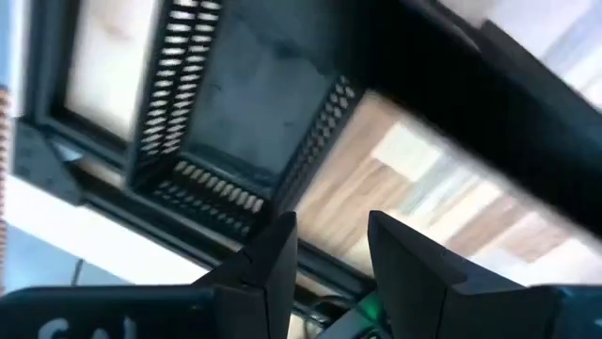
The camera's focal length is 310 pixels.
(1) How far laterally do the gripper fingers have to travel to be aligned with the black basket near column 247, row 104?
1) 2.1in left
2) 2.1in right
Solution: 1) 2.1in left
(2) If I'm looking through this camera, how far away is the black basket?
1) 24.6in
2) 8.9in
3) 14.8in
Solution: 2) 8.9in
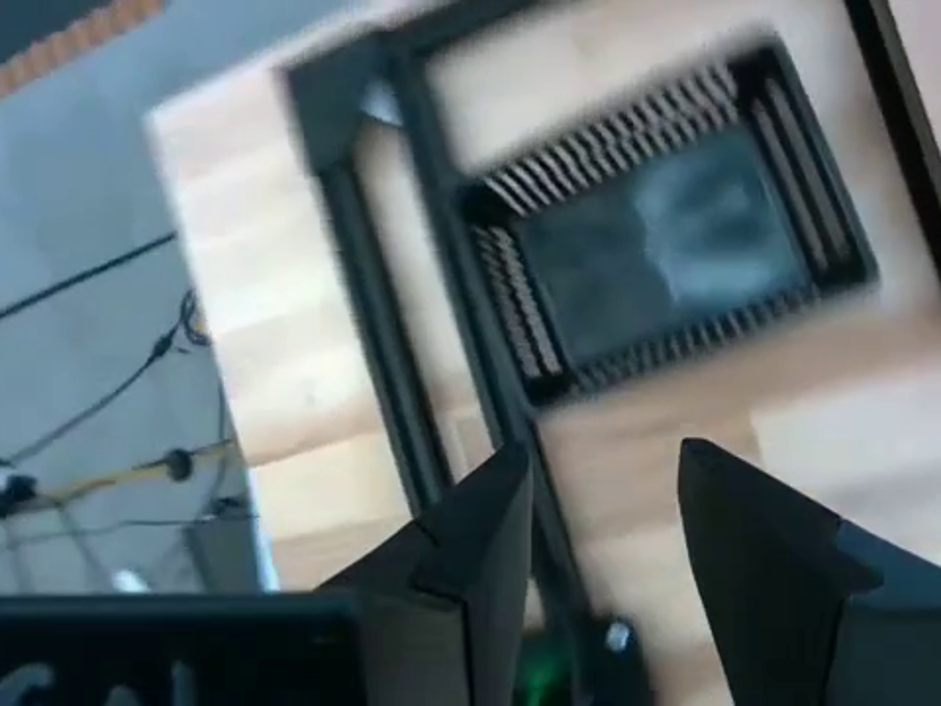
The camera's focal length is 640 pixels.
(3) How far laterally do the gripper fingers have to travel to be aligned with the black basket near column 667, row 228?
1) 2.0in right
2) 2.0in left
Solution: 1) 2.0in right
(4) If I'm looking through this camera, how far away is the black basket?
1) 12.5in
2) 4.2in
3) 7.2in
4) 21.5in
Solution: 1) 12.5in
